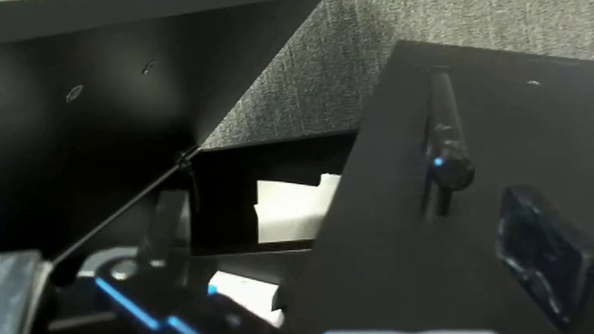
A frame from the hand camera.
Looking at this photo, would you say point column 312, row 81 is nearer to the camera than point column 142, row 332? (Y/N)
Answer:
N
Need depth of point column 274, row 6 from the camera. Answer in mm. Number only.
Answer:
526
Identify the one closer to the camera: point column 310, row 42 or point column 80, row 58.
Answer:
point column 80, row 58
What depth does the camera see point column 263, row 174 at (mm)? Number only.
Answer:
795
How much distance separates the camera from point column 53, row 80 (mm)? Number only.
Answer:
230
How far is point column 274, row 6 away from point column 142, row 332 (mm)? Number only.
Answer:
459
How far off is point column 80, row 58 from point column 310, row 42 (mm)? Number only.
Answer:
738
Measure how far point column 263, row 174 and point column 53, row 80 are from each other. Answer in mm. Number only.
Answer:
569
